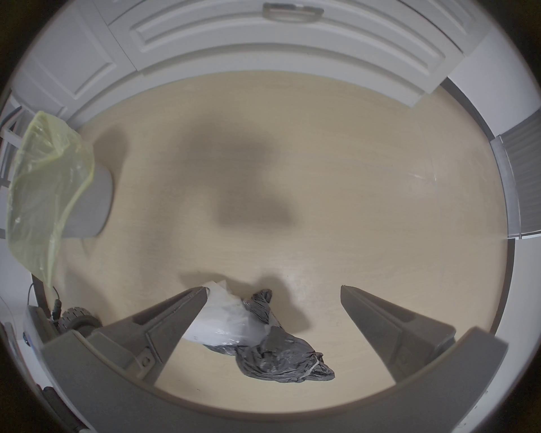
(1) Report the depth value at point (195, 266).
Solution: Roughly 0.206m.
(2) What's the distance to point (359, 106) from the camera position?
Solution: Roughly 0.258m.
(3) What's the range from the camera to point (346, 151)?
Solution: Roughly 0.238m.
